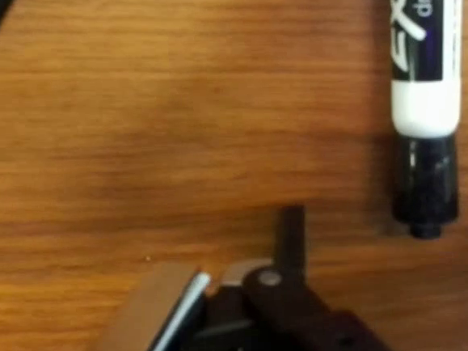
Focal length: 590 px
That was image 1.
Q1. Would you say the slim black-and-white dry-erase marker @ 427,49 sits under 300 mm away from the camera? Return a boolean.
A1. true

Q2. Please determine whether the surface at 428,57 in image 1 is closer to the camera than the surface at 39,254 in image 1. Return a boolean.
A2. true

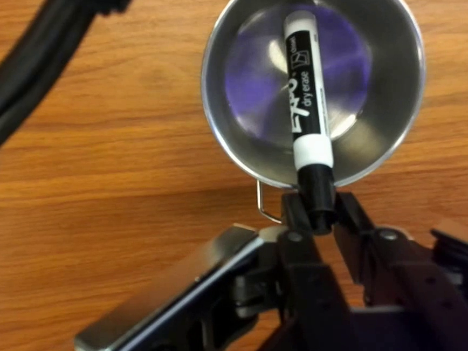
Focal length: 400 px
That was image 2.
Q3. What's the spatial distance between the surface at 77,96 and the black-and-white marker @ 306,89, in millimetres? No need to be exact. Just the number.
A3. 149

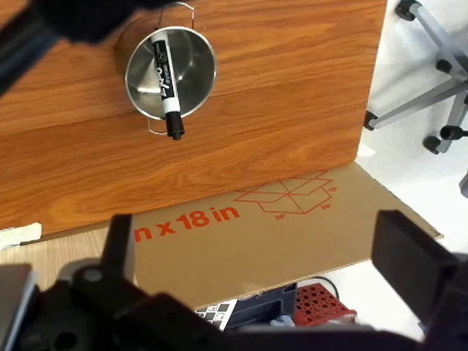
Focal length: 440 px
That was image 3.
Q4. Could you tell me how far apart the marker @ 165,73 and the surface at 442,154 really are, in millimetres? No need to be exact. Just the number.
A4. 1768

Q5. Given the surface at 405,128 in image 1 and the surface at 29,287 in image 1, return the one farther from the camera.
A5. surface at 29,287 in image 1

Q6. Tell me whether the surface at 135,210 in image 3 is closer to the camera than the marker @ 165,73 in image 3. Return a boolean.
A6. false

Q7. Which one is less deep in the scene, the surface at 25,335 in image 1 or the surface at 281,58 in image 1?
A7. surface at 281,58 in image 1

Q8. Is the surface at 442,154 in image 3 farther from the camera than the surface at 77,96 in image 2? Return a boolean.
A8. true

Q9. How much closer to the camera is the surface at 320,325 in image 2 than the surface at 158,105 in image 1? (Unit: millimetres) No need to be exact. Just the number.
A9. 98

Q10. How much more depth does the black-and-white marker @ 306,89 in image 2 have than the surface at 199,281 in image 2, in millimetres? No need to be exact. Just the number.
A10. 81

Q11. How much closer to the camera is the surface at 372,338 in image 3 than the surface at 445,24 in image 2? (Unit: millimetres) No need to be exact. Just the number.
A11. 134

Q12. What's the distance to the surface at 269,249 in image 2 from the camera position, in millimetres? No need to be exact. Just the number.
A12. 126

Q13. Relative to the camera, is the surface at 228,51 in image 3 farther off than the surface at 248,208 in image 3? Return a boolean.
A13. false

